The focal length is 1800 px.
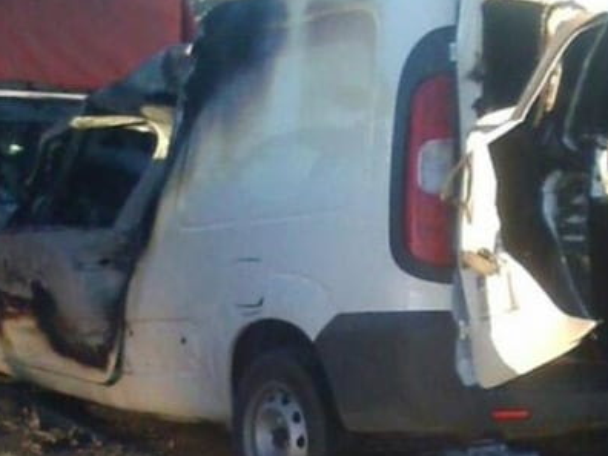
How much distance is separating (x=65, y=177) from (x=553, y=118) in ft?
11.4

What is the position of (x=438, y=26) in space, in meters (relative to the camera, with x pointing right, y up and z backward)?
(0.51, 0.76, -6.78)

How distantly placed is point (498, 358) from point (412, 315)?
0.37 meters

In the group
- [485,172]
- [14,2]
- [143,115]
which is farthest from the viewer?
[14,2]

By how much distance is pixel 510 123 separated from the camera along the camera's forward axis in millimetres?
6560

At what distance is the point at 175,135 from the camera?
8.27 metres

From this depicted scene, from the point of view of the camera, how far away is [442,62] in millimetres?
6759

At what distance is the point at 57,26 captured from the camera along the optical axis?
471 inches

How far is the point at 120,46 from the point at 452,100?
5.69 metres

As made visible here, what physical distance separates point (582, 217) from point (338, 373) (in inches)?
45.0

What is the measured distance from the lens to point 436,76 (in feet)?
22.2

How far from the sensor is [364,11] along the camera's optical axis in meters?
7.08

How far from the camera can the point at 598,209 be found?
7384 millimetres

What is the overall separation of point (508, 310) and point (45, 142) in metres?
3.88

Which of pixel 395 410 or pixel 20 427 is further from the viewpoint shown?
pixel 20 427

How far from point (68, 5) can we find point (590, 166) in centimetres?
581

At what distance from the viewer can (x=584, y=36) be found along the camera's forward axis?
21.7ft

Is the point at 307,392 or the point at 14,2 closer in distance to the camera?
the point at 307,392

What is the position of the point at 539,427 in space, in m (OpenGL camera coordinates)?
(0.90, -0.76, -6.85)

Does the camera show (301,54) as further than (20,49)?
No

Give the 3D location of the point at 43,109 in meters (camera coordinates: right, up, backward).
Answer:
(-1.64, 0.74, -11.38)

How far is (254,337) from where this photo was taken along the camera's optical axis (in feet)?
25.1

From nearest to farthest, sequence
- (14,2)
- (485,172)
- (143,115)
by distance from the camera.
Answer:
(485,172) → (143,115) → (14,2)
